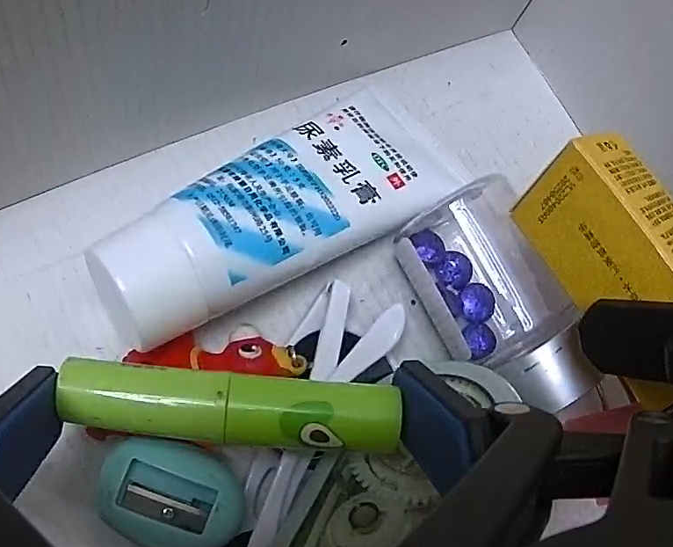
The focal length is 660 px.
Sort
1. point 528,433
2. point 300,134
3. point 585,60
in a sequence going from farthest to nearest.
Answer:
point 585,60
point 300,134
point 528,433

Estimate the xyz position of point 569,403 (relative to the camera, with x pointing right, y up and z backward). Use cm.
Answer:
(6.5, -3.6, -17.3)

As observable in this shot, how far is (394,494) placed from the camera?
6.02 inches

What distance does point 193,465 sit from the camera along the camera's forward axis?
0.530ft

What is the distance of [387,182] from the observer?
19.8 cm

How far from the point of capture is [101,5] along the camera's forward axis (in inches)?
5.20

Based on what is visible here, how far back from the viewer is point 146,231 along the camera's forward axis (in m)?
0.161

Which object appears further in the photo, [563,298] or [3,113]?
[563,298]

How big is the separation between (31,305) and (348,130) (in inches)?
4.39

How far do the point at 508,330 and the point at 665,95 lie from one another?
10.5cm

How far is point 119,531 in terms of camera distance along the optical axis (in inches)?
6.13

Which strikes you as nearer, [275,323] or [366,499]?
[366,499]

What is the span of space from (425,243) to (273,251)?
50mm

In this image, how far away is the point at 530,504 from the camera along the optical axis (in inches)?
3.26

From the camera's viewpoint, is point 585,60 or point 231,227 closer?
point 231,227

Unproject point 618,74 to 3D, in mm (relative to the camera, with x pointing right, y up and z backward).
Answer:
(108, 71, -223)

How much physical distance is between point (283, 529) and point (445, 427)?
56mm

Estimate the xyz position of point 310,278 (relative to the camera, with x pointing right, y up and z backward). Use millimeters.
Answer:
(-8, -1, -202)

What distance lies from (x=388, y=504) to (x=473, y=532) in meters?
0.085

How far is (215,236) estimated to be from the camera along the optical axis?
0.546 feet

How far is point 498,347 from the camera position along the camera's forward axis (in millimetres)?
183

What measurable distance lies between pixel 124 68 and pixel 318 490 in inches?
4.60

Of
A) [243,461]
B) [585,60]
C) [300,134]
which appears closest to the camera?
[243,461]
